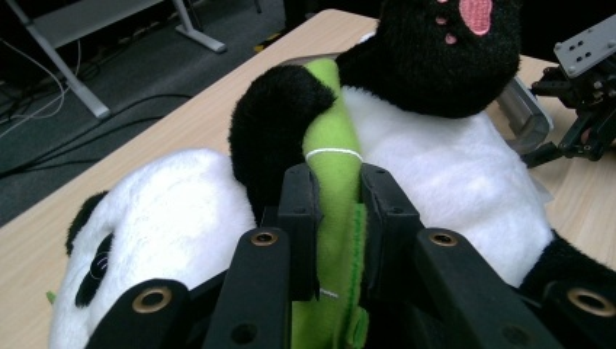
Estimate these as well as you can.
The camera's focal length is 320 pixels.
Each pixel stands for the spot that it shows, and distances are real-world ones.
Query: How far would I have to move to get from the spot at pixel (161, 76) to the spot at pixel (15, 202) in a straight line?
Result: Just about 93 cm.
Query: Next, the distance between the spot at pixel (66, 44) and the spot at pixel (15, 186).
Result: Roughly 92 cm in a straight line.
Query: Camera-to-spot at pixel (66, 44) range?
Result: Looks like 180 cm.
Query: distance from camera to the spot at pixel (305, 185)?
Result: Maybe 9 cm.
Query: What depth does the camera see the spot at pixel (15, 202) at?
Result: Roughly 130 cm.
